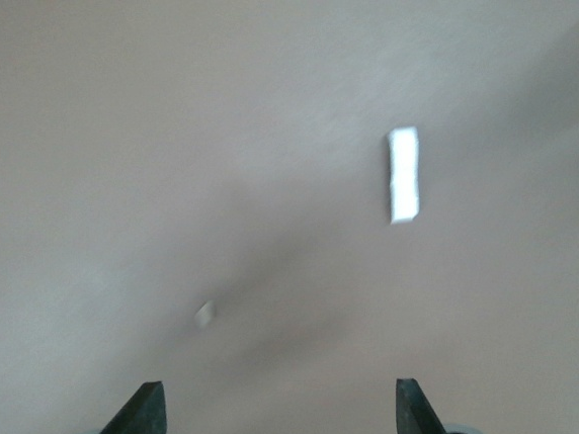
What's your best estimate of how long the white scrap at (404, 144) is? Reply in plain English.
Roughly 7.8 cm.

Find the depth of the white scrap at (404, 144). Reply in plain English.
I'd say 32.3 cm.

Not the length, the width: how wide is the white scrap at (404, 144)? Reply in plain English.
Best guess: 2.3 cm.

